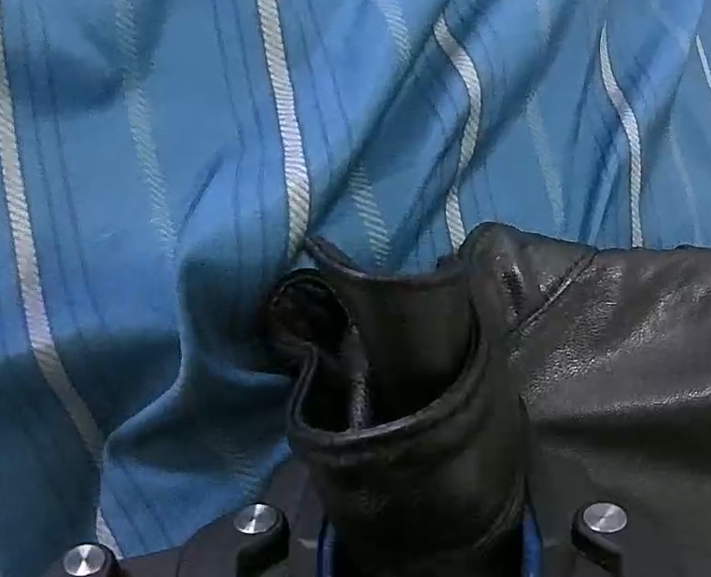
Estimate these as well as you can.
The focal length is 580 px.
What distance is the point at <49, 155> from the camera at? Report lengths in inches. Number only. 4.7
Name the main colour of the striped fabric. Blue
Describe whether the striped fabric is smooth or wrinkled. Wrinkled, with loose folds
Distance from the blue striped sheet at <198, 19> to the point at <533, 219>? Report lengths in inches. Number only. 4.1
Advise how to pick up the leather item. Pinch a single layer of the leather at its open rim and lift gently.
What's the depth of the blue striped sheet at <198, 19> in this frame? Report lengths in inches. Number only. 5.1
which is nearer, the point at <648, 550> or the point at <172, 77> point at <648, 550>
